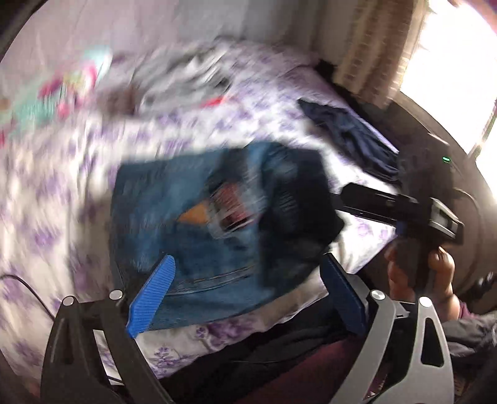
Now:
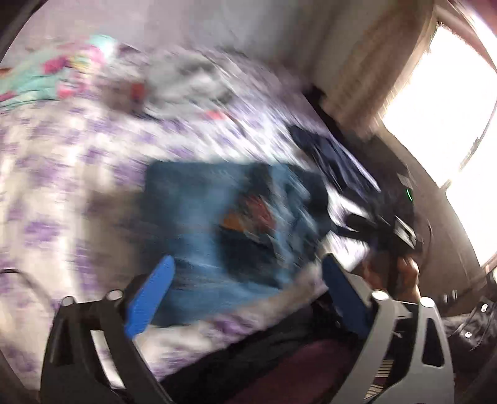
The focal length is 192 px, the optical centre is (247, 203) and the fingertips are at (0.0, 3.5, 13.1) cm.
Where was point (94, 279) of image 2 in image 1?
[87, 281]
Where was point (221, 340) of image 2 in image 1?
[215, 343]
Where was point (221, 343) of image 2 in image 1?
[215, 346]
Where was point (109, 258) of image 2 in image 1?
[100, 260]
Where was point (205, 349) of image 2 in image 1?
[199, 352]
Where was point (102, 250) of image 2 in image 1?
[95, 253]
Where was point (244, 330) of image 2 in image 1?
[236, 333]
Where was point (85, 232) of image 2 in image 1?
[80, 238]
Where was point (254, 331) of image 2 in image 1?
[251, 333]
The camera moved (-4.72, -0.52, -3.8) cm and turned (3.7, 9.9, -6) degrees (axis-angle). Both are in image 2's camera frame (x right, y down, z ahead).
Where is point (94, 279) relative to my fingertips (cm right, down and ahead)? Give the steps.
Match in image 1: (87, 281)
Lens distortion: too large to triangulate
Estimated depth: about 14.4 cm
Right of the camera: about -16.5 cm
Down from the camera: about 8.2 cm
From the fingertips = (right, down, depth) - fingertips = (-16.5, 8.2, 14.4) - (0.0, 3.5, 13.1) = (-16.5, 4.7, 1.3) cm
Between the fingers? no
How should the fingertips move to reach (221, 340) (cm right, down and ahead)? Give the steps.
Match in image 1: (215, 343)
Lens distortion: too large to triangulate
Estimated depth: about 18.0 cm
Right of the camera: about -3.1 cm
Down from the camera: about 16.0 cm
From the fingertips = (right, down, depth) - fingertips = (-3.1, 16.0, 18.0) - (0.0, 3.5, 13.1) = (-3.1, 12.5, 4.9) cm
Between the fingers? no
